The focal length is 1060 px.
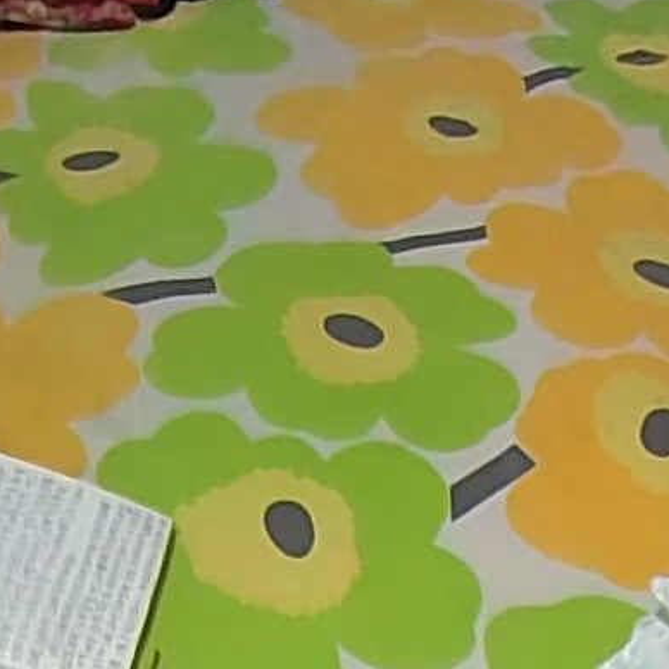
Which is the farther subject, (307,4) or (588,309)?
(307,4)

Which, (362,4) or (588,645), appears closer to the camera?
(588,645)

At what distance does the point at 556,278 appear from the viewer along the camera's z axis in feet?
3.03

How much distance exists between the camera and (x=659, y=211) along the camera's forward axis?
1.01 metres

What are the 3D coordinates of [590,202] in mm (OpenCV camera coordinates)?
(238, -121, 1020)

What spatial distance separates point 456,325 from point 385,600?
0.29 metres

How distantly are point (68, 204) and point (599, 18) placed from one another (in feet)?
2.23

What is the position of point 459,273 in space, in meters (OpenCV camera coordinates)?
(0.109, -0.052, 0.942)

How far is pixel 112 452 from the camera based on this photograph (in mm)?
764

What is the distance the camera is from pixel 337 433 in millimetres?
788

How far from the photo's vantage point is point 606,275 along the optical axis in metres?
0.93

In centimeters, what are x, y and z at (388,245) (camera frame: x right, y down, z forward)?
(4.8, -7.8, 97.2)

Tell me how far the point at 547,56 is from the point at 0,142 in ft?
1.99

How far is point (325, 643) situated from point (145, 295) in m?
0.39

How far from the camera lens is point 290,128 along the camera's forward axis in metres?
1.12

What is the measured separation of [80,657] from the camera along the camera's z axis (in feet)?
2.00

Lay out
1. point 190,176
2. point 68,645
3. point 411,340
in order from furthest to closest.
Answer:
point 190,176, point 411,340, point 68,645

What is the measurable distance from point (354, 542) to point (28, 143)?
63.3cm

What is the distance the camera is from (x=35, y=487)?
2.213ft

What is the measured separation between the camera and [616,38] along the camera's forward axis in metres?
1.27

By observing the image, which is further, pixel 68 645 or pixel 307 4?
pixel 307 4

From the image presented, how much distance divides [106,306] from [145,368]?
7.7 cm

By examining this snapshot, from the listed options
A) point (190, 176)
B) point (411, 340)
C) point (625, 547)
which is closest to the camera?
point (625, 547)
